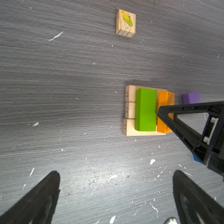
the green brick at (x=145, y=109) lateral offset from jaws: 2.0 in right
